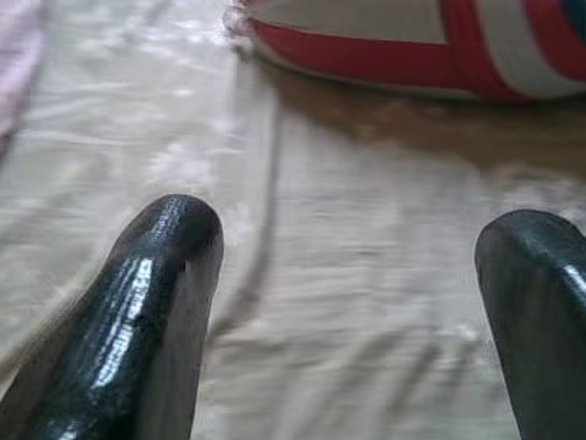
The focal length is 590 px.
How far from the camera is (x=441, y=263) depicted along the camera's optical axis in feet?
1.95

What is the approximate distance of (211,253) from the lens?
0.10m

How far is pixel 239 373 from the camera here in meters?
0.47

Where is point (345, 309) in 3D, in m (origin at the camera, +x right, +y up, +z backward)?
(0.047, -0.082, -0.534)

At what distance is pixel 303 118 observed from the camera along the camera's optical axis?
0.76 m

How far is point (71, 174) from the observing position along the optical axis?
0.62 meters

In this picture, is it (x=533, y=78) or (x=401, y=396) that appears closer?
(x=401, y=396)

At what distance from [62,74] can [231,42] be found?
253 mm

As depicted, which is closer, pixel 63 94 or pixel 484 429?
pixel 484 429

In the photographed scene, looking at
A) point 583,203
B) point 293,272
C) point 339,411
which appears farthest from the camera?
point 583,203

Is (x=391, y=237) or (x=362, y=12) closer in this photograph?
(x=391, y=237)

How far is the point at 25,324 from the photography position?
0.48 m

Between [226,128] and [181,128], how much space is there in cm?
5.4

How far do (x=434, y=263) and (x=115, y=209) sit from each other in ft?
1.08

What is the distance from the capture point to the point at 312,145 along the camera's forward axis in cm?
71.8

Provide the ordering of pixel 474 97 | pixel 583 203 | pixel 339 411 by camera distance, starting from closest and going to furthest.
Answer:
pixel 339 411, pixel 583 203, pixel 474 97

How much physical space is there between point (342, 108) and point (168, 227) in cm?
72.4

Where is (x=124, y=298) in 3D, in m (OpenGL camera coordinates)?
(-0.020, -0.009, -0.068)

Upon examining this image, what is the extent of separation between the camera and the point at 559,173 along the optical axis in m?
0.75

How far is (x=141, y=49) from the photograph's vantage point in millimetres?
826

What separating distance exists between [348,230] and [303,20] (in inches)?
12.09

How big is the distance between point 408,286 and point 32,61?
21.28 inches

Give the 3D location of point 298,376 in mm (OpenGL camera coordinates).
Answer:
(4, -127, -477)
